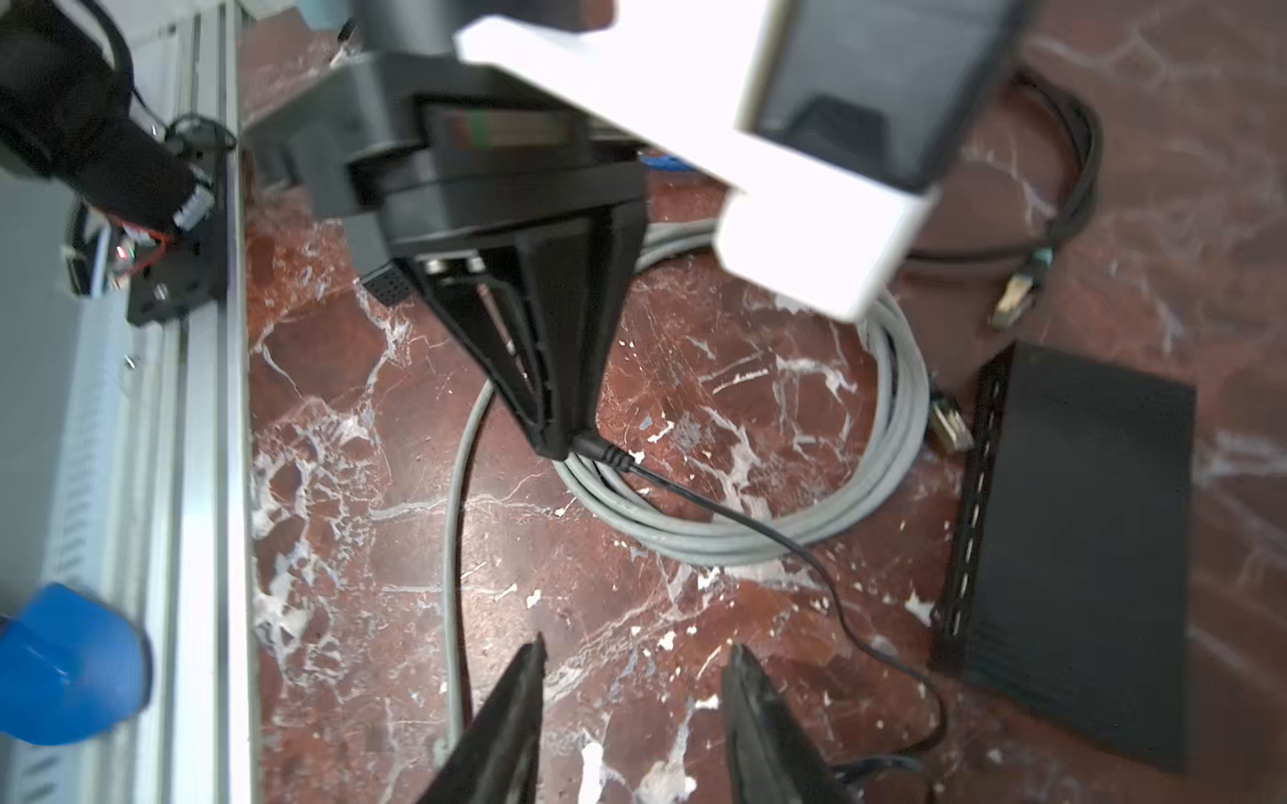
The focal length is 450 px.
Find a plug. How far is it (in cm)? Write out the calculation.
Position in the image: (1025, 283)
Edge pixels: (1001, 329), (1043, 248)
Apparent span = sqrt((1043 - 1001)**2 + (329 - 248)**2) = 91 px
True span ~ 4.6 cm
Depth = focal length * true span / apparent span = 450 * 4.6 / 91 = 22.7 cm
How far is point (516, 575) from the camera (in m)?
0.230
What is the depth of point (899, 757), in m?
0.180
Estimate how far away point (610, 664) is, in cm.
20.9
